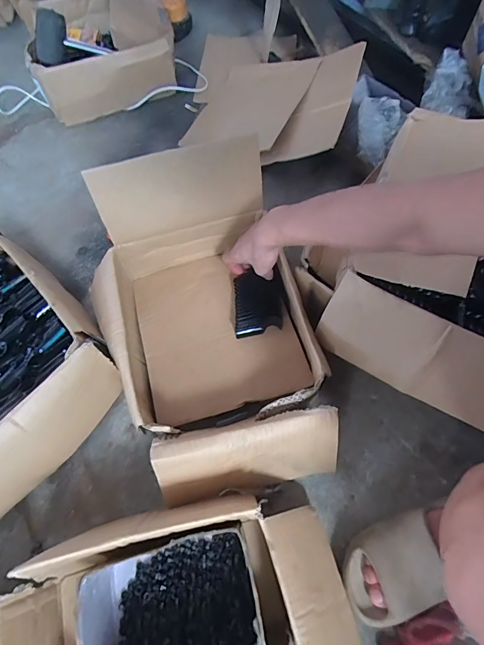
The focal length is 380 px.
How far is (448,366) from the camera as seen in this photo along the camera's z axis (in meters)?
0.506

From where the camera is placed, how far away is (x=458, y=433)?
631 millimetres

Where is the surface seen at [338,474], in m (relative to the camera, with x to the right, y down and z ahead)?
(0.154, 0.244, 0.612)

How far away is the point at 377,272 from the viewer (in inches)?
20.01

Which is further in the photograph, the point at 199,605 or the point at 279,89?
the point at 279,89

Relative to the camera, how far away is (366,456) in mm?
623

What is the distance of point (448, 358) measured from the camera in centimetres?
50.2

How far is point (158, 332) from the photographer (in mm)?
677

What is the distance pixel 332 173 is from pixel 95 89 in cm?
62.4

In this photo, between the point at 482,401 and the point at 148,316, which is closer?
the point at 482,401

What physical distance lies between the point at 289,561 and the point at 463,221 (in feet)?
1.372

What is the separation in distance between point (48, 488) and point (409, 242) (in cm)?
63.6

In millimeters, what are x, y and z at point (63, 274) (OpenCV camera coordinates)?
(-370, -101, 795)

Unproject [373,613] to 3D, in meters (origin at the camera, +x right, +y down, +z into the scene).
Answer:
(0.174, 0.384, 0.505)

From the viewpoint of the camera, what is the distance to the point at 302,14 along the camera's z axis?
928 mm

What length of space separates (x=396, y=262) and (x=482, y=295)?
5.37 inches

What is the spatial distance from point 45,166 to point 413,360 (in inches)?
37.72

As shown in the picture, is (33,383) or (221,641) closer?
(221,641)

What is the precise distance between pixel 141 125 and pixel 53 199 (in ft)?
1.048

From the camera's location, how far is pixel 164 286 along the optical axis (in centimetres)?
71.0

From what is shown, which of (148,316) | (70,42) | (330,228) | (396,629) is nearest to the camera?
(330,228)

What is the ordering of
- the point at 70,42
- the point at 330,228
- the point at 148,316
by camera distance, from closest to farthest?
1. the point at 330,228
2. the point at 148,316
3. the point at 70,42

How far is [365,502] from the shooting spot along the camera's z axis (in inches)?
23.35
